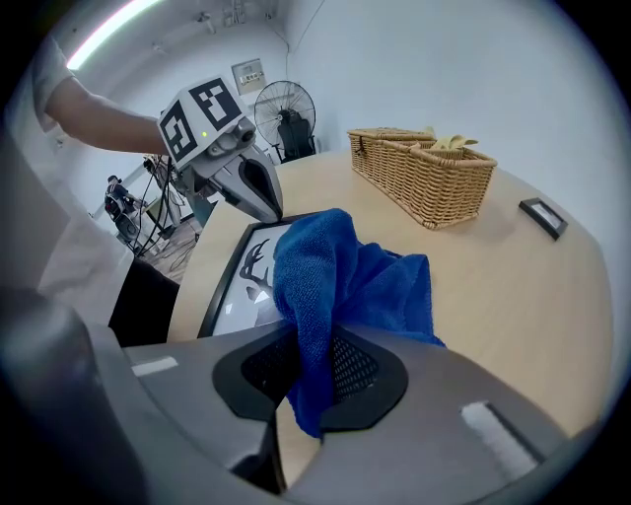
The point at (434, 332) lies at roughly 0.090 meters from the camera.
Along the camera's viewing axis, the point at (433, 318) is 0.097 meters out.
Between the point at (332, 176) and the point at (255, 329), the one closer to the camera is the point at (255, 329).
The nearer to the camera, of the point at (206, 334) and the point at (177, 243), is the point at (206, 334).
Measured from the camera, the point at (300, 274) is 0.097 meters away.
